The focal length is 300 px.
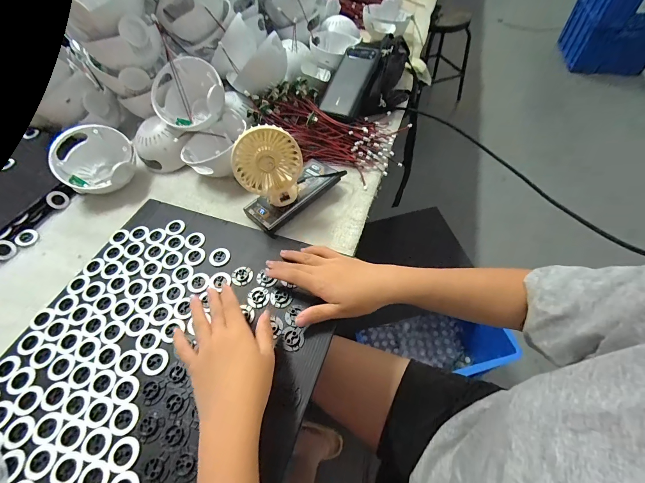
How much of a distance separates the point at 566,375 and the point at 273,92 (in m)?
0.546

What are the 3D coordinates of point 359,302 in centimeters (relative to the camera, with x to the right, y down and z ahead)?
(4.2, 6.9, 34.0)

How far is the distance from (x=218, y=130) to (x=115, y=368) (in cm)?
39.1

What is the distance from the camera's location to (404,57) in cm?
66.8

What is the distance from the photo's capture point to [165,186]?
512 mm

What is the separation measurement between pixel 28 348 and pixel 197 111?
0.410m

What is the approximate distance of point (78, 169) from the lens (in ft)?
1.645

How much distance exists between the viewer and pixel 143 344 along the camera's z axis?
1.150 feet

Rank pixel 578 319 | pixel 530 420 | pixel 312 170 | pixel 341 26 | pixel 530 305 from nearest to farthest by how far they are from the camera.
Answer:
pixel 530 420 < pixel 578 319 < pixel 530 305 < pixel 312 170 < pixel 341 26

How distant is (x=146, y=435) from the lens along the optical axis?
0.976 ft

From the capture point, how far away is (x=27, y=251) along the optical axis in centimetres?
44.9

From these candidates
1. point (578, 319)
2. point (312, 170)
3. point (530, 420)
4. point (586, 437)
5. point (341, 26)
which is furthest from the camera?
point (341, 26)

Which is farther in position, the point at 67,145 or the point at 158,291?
the point at 67,145

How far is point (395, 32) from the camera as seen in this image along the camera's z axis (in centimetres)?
75.1

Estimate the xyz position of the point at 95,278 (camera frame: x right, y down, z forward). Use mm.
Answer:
(-305, 50, 403)

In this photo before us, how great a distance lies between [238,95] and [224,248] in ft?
0.968

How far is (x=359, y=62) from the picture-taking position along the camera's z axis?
0.574 m

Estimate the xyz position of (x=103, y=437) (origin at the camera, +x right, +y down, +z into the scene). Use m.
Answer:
(-0.217, 0.195, 0.299)

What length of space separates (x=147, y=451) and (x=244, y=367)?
0.132m

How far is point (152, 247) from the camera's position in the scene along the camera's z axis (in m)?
0.429

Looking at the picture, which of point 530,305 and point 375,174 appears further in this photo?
point 375,174

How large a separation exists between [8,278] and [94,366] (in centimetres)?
21.9

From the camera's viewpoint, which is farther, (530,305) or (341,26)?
(341,26)
